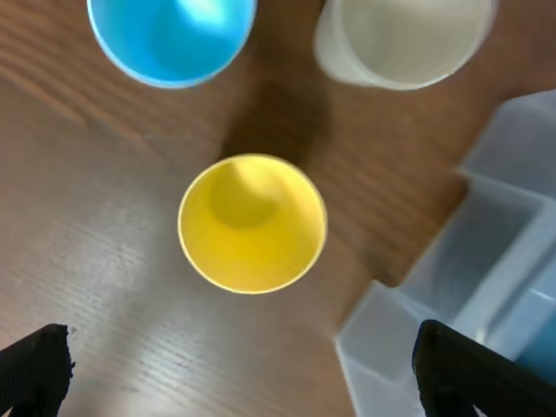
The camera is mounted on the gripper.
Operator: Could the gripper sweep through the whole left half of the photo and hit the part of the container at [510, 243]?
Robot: no
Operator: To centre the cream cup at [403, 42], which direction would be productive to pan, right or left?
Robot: right
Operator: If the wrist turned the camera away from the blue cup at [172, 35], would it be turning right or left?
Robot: right
